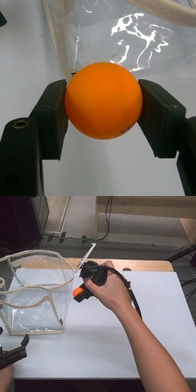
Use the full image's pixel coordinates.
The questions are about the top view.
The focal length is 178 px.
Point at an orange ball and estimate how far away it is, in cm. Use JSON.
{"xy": [104, 105], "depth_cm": 8.7}
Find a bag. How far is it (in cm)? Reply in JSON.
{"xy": [145, 37], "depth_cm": 29.8}
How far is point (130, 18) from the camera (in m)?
0.31
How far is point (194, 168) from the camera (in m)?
0.07
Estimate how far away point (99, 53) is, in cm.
30.4
